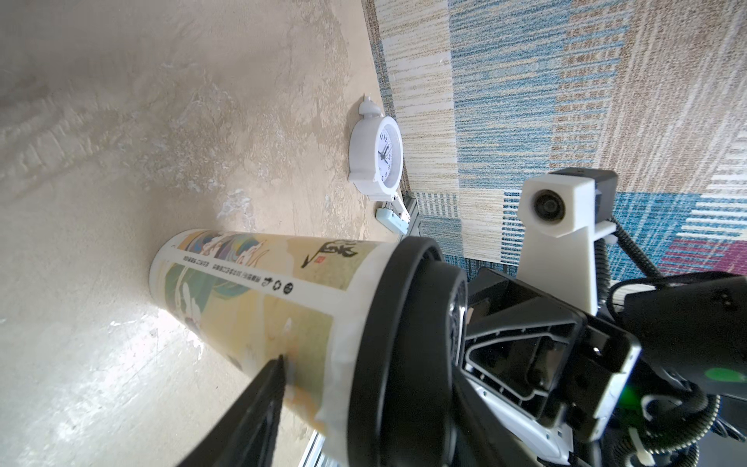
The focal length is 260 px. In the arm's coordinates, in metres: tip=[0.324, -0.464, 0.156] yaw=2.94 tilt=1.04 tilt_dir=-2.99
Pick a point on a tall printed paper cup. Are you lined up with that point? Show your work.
Tall printed paper cup: at (270, 295)
Spot straight below the gripper: (173, 290)
Gap right in the picture ≈ -0.011 m (measured in the arm's xy plane; from this camera angle, the point appears right of the landing spot)
Gap up in the picture ≈ 0.025 m
Picture right, in the arm's axes = (cos(yaw), sin(yaw)) = (cos(2.94), sin(2.94)) = (-0.980, 0.200)
Picture up, in the arm's axes = (-sin(yaw), cos(yaw)) = (-0.200, -0.980)
Move = gap right × picture right + gap up × picture up = -0.011 × (-0.980, 0.200) + 0.025 × (-0.200, -0.980) = (0.006, -0.027) m
New position = tip + move = (0.324, -0.464) + (0.006, -0.027) = (0.330, -0.491) m
Length of the move = √(0.006² + (-0.027)²) = 0.028 m
Lined up (within 0.02 m)? 0.028 ≥ 0.02, so no
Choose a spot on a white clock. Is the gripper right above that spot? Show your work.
White clock: at (377, 159)
Spot straight below the gripper: (173, 290)
Gap right in the picture ≈ 0.242 m
Gap up in the picture ≈ 0.092 m
Picture right, in the arm's axes = (cos(yaw), sin(yaw)) = (cos(2.94), sin(2.94)) = (-0.980, 0.200)
Picture up, in the arm's axes = (-sin(yaw), cos(yaw)) = (-0.200, -0.980)
Move = gap right × picture right + gap up × picture up = 0.242 × (-0.980, 0.200) + 0.092 × (-0.200, -0.980) = (-0.256, -0.042) m
New position = tip + move = (0.324, -0.464) + (-0.256, -0.042) = (0.068, -0.506) m
Length of the move = √((-0.256)² + (-0.042)²) = 0.259 m
Lined up (within 0.02 m)? 0.259 ≥ 0.02, so no
